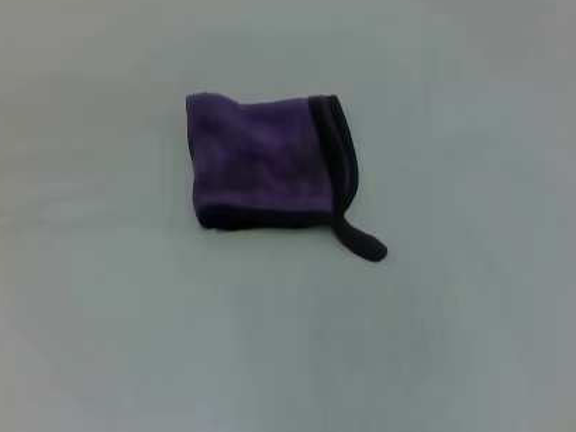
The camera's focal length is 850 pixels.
depth from camera for point (2, 396)
Roughly is fine. Tell me briefly. Answer: That's 20in.
Straight-line distance, the rag at (266, 162) to point (114, 162)? Roughly is fine. Tell me briefly. Answer: Straight line: 4in.
Any idea how far point (466, 124) is from point (27, 180)? Roughly is fine. Tell me briefly. Answer: Roughly 13in in a straight line.
Give the depth of point (413, 161) relative to the camera. Roughly is fine. Tell me briefly. Answer: 24in or so.
Could you tell me how far apart point (106, 183) and point (217, 59) really are? Roughly is fine. Tell me briefly. Answer: Estimated: 6in.
Quick check: how far is point (2, 396) from point (413, 161)? Roughly is fine. Tell me briefly. Answer: Best guess: 13in.
Distance of the rag at (266, 162) from the lens? Roughly is fine. Tell me briefly. Answer: Depth: 24in.
depth of point (106, 183)
Roughly is fine. Tell me briefly. Answer: Close to 24in.
